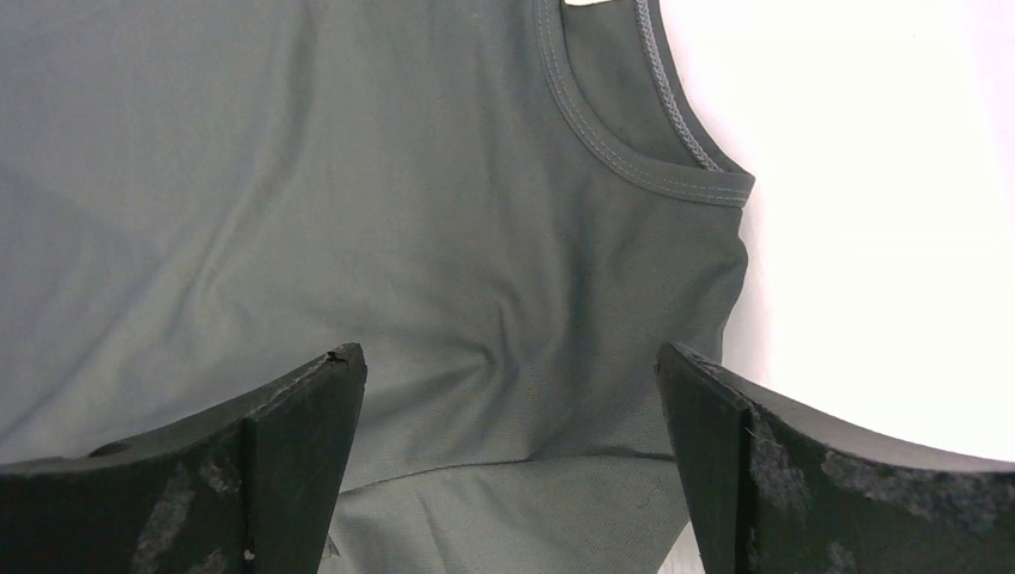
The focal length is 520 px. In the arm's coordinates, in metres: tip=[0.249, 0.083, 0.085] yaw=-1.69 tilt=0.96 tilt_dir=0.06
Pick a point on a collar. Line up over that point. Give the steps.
Collar: pixel (624, 157)
Spot straight below the gripper: (557, 345)
Error right in the image ≈ 0.030 m
Error up in the image ≈ 0.081 m
Image right, in the arm's axes = (cos(yaw), sin(yaw)) = (cos(-1.69), sin(-1.69)) = (-0.119, -0.993)
Image up, in the arm's axes = (-sin(yaw), cos(yaw)) = (0.993, -0.119)
Move = error right × image right + error up × image up = 0.030 × (-0.119, -0.993) + 0.081 × (0.993, -0.119) = (0.077, -0.039) m
Target = tip + move = (0.249, 0.083) + (0.077, -0.039) = (0.326, 0.044) m
Distance to move = √(0.077² + (-0.039)²) = 0.086 m
Lined up before moving (within 0.02 m)? 0.086 ≥ 0.02, so no
